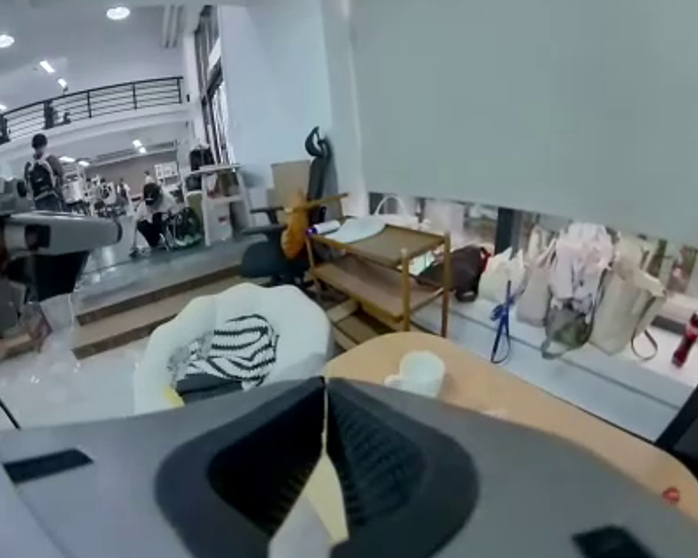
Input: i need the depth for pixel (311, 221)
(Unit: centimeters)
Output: 143.1 centimeters
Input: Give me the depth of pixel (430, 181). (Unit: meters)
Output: 1.280 meters
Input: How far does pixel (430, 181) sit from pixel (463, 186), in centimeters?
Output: 19.2 centimeters
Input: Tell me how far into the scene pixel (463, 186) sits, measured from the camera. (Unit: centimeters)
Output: 114.7 centimeters
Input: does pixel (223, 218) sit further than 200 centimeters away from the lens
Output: Yes
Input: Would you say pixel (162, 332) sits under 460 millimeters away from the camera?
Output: No
